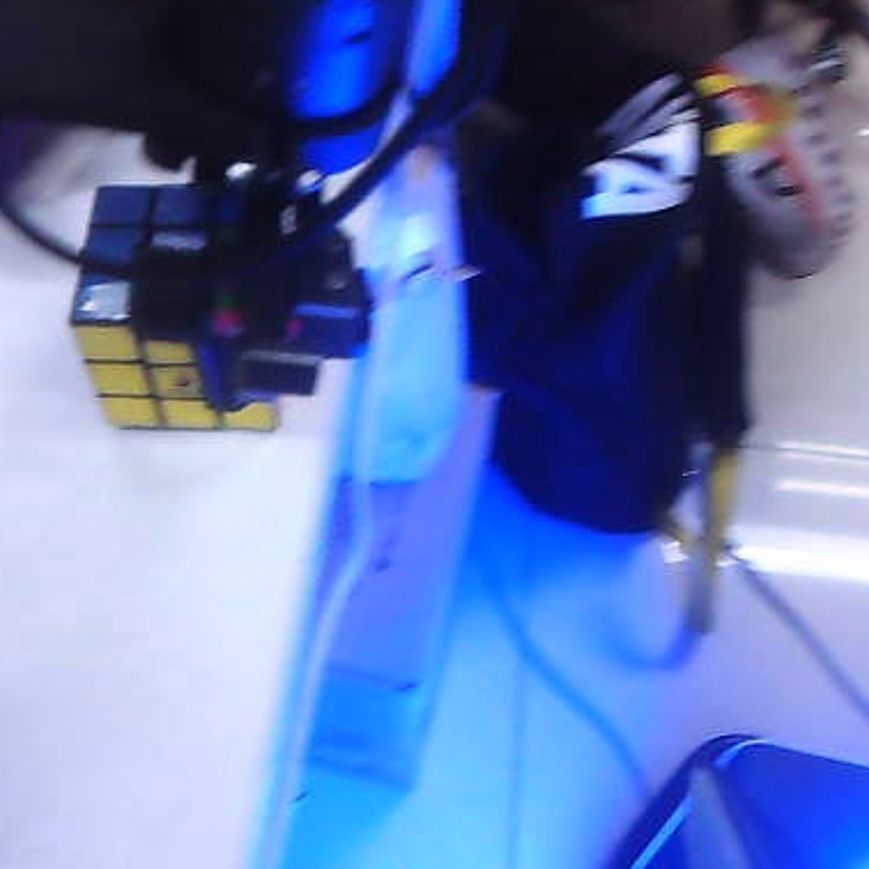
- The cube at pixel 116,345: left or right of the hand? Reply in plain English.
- Left for the cube at pixel 116,345.
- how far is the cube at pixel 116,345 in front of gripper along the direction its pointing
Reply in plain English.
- Estimated 0.209 m.
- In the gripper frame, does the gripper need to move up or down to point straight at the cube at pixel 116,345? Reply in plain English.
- Shift down.
